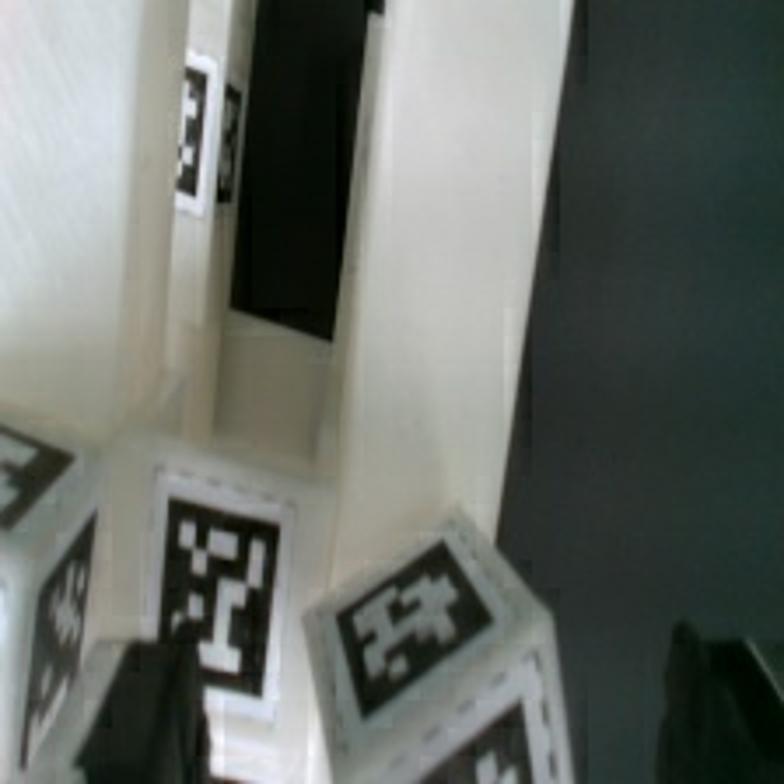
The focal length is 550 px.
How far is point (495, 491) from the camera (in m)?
0.11
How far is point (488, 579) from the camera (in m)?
0.09
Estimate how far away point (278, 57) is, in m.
0.19
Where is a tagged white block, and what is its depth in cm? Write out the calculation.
Position in the image: (435, 666)
Endpoints: (315, 673), (554, 643)
Size in the image = √((554 − 315)² + (673 − 643)²) = 241 px
True size ≈ 3.5 cm
Depth = focal length × true size ÷ size in the image = 550 × 3.5 ÷ 241 = 8.0 cm
